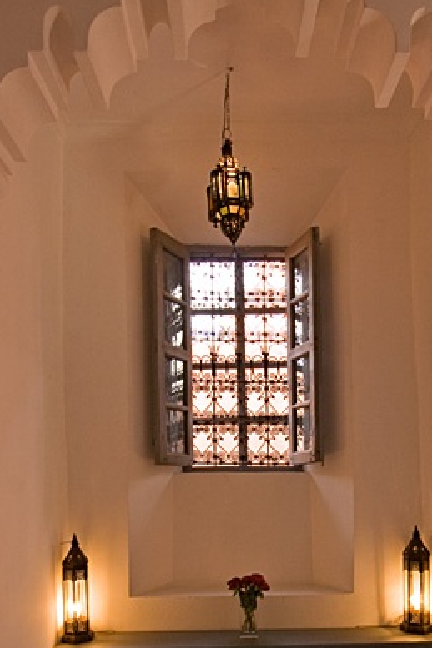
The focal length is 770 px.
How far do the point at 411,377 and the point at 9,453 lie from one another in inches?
83.3

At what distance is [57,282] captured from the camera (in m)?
4.03

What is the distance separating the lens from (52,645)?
355 centimetres

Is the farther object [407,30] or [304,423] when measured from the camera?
[304,423]

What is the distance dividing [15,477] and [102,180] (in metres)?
1.77

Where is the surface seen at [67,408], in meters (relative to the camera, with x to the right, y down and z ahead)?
(-0.79, 0.45, 4.05)

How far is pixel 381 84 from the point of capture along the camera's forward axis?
2873 mm

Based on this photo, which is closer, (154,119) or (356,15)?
(356,15)

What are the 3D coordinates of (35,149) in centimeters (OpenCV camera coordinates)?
(-85, -82, 373)

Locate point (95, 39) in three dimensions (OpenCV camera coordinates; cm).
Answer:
(-40, -95, 270)

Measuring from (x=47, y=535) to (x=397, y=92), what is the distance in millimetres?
2747

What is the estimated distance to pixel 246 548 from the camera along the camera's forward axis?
4.43 metres

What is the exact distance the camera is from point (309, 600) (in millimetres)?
3864

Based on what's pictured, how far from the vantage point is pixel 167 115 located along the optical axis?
13.6ft

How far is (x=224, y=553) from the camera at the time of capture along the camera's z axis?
14.5 feet

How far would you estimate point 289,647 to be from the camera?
348cm

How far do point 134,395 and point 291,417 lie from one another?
106 cm

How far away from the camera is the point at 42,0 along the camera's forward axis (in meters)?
2.63

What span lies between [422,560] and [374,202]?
1.89 m

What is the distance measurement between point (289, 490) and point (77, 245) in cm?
186

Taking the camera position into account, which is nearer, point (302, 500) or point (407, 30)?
point (407, 30)
